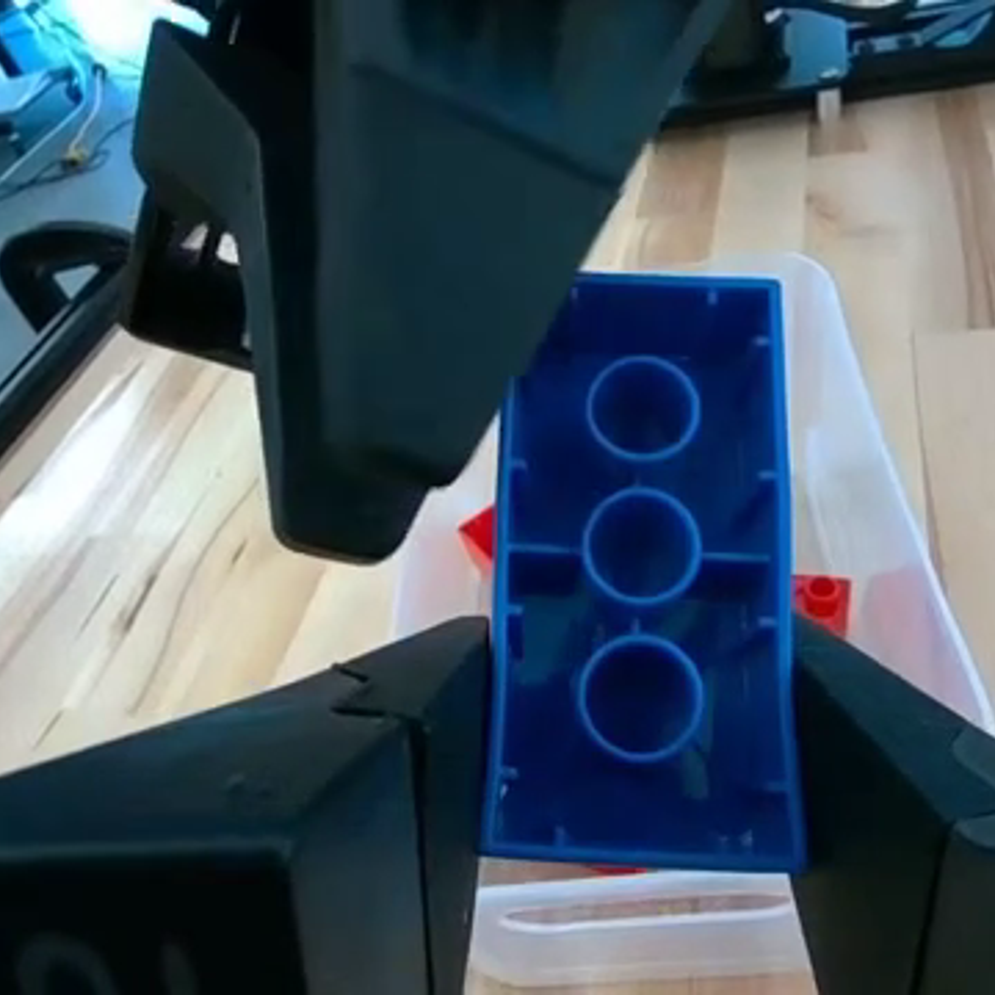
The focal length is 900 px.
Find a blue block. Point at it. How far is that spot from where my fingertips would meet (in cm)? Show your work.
Where the fingertips would meet: at (617, 663), depth ≈ 11.0 cm
Blue block: at (645, 778), depth ≈ 9.5 cm
Ahead = object depth - fingertip depth = 9.5 - 11.0 = -1.5 cm
Right of the fingertips ≈ 0.2 cm
Down from the fingertips ≈ 1.0 cm
Total distance = sqrt(ahead^2 + right^2 + down^2) = sqrt((-1.5)^2 + 0.2^2 + 1.0^2) = 1.8 cm
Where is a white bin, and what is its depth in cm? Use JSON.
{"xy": [590, 930], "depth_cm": 22.3}
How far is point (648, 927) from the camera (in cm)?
21.8
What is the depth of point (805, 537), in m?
0.307
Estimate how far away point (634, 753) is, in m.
0.095
